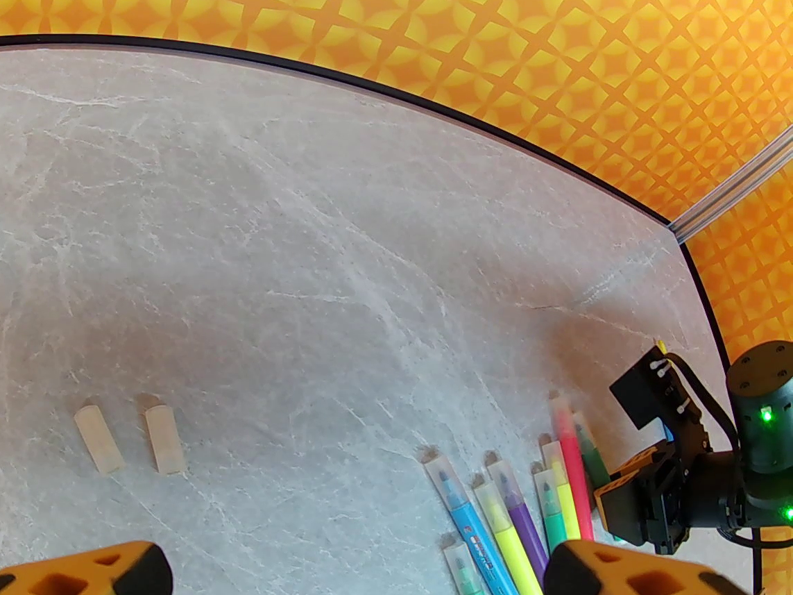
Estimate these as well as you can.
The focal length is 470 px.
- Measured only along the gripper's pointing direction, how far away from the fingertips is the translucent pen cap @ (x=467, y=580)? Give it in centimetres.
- 9.4 centimetres
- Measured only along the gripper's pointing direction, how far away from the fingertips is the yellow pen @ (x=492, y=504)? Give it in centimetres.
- 13.9 centimetres
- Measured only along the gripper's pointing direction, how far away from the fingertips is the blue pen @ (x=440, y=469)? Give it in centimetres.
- 15.3 centimetres
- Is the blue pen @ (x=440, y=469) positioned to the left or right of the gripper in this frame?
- Right
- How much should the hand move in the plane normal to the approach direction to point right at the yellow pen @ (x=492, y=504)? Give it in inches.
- Right 4.3 inches, down 5.9 inches
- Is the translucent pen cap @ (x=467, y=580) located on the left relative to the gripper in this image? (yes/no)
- No
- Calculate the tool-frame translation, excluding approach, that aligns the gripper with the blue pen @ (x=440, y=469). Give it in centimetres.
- Right 7.2 centimetres, down 12.5 centimetres
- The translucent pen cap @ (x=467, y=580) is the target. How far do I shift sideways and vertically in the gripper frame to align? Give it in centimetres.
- Right 8.6 centimetres, down 17.3 centimetres
